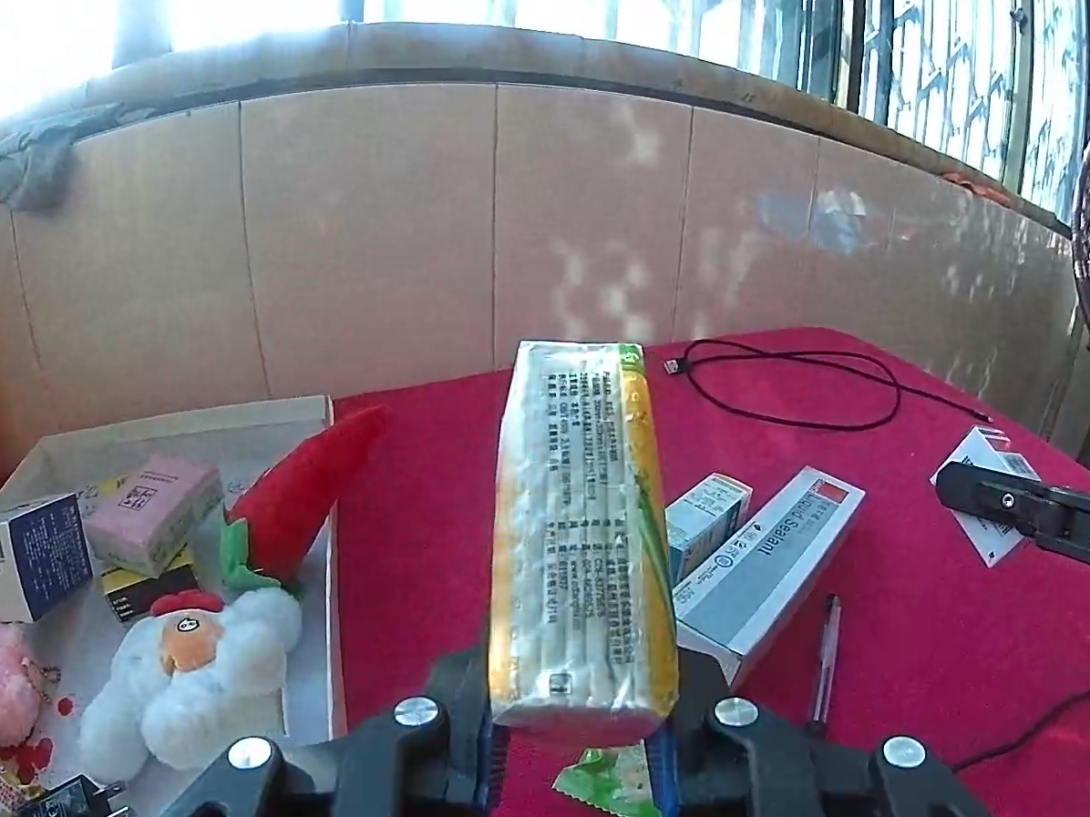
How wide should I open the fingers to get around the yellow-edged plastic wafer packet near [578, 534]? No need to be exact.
roughly 29mm
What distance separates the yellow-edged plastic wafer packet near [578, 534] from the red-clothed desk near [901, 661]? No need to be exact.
Around 234mm, point to point.
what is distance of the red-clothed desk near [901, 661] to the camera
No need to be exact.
Its depth is about 232mm.
